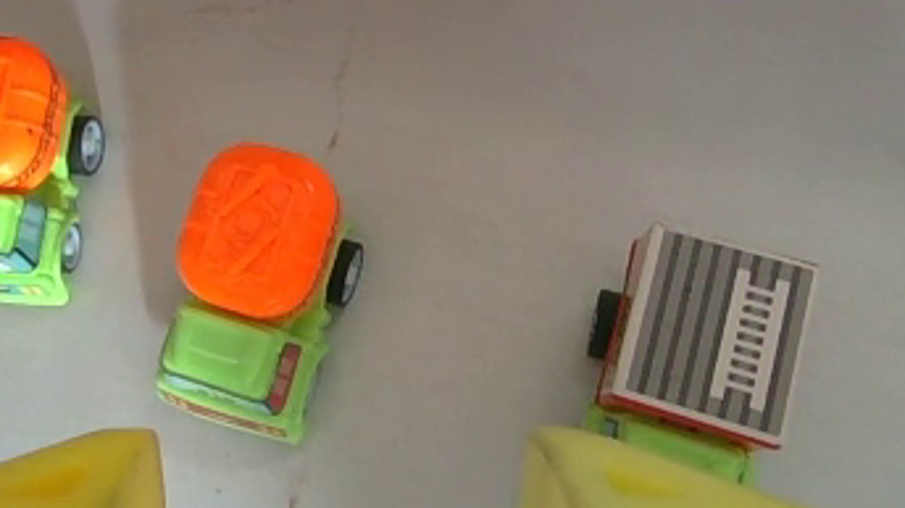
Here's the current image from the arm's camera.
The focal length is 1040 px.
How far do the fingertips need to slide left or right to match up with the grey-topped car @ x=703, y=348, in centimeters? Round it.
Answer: right: 6 centimeters
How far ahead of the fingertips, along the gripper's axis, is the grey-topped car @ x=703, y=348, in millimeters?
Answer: 57 millimeters
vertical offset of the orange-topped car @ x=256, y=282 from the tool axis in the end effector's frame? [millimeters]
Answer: down: 33 millimeters
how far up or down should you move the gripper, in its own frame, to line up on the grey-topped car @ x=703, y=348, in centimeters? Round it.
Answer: down: 3 centimeters
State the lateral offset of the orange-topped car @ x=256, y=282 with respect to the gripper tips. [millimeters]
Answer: left: 14 millimeters
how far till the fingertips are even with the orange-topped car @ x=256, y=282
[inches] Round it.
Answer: 3 inches
